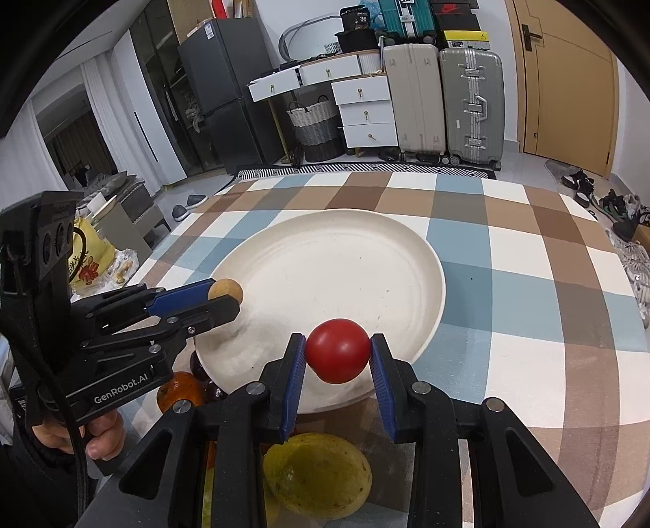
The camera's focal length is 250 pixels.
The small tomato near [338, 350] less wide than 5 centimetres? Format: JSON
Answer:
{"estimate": true}
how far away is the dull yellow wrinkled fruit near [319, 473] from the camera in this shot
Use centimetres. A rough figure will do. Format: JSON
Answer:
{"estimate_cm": 9}
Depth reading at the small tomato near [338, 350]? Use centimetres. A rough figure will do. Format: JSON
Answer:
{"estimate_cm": 11}
